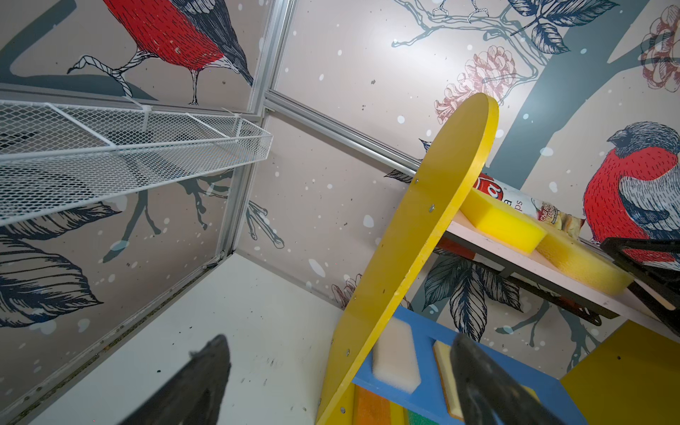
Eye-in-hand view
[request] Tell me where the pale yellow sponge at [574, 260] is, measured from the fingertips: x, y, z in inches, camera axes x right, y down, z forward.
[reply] (11.0, 0.3, 7.3)
